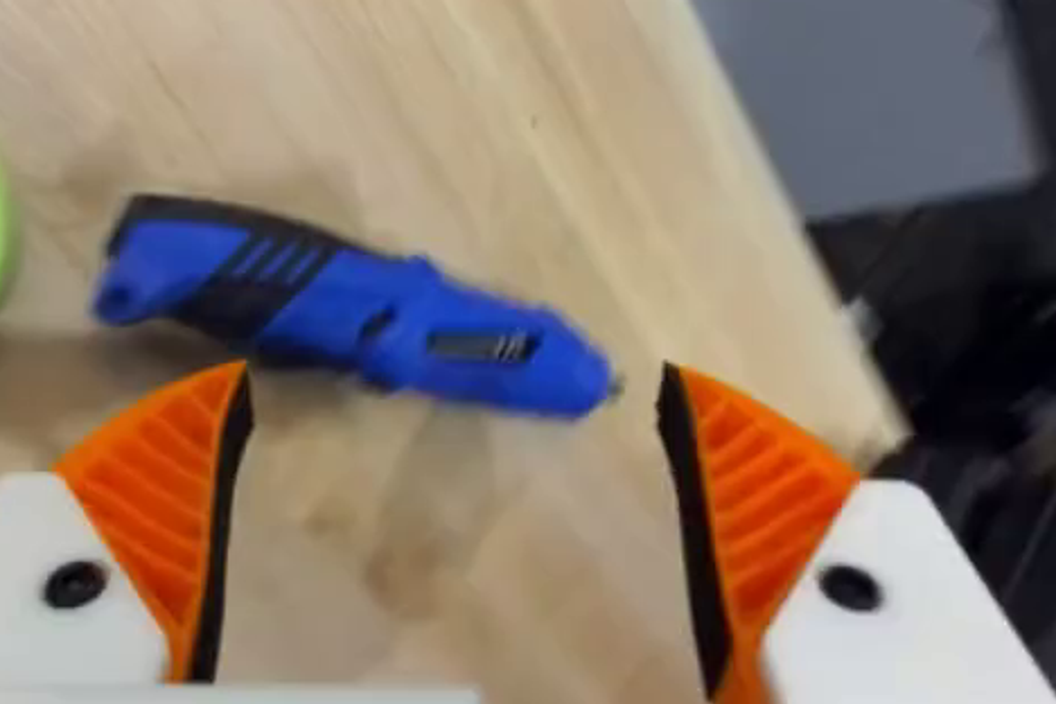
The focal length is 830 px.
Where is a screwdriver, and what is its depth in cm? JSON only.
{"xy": [344, 323], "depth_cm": 29.3}
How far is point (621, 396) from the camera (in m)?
0.410
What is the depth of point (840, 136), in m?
1.253
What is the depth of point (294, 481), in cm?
32.5
